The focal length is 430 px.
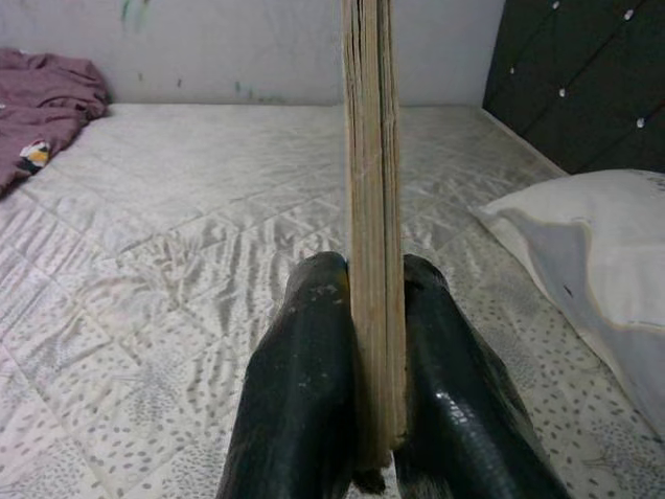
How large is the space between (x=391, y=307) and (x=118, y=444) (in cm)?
47.3

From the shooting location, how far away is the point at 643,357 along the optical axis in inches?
18.14

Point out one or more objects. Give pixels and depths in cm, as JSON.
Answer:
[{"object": "purple garment", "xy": [45, 91], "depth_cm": 115.0}, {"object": "book", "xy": [368, 155], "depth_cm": 7.3}]

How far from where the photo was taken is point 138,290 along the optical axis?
626 millimetres

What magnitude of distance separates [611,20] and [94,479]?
3.822ft

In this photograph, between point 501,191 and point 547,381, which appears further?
point 501,191

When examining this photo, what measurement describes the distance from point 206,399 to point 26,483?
0.566ft

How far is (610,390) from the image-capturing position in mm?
512

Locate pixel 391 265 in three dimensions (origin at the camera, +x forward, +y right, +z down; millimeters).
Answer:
(67, 9, 2)

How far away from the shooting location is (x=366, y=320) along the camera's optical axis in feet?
0.216

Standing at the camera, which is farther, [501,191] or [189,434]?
[501,191]

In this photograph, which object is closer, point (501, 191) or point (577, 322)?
point (577, 322)

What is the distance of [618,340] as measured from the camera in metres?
0.495

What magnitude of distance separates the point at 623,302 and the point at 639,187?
0.224 meters

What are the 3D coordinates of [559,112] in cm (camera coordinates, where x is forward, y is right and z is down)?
(103.0, 55.7, -33.6)

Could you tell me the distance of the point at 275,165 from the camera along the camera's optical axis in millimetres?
988

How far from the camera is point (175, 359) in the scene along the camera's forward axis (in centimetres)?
52.4

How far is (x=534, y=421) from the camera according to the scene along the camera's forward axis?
47.2 cm
